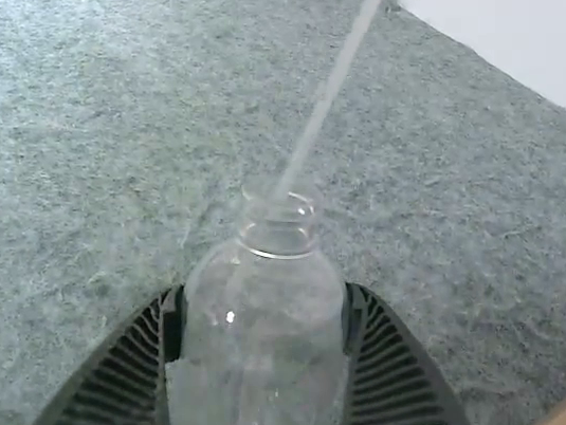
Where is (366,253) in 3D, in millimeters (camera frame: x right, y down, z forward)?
(45, 22, 259)

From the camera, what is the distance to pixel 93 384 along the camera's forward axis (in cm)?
8.9

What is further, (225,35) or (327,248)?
(225,35)

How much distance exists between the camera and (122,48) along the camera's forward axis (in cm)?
33.2

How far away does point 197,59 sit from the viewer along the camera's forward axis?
336 mm

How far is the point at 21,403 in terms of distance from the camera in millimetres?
193

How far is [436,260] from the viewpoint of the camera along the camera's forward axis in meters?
0.26

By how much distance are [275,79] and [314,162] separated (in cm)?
7.8

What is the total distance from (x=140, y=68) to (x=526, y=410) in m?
0.30

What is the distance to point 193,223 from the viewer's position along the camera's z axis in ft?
0.84

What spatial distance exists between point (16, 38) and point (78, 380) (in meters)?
0.31

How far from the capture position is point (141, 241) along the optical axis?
0.810ft

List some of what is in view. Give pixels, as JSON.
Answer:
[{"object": "clear bottle", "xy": [259, 354]}, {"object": "thin dip tube", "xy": [331, 96]}]

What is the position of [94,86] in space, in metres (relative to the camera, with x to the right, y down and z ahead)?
(-0.121, -0.082, 0.307)

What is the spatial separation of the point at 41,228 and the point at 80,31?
16.7 centimetres

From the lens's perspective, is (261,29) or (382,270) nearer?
(382,270)

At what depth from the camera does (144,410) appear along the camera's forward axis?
87mm
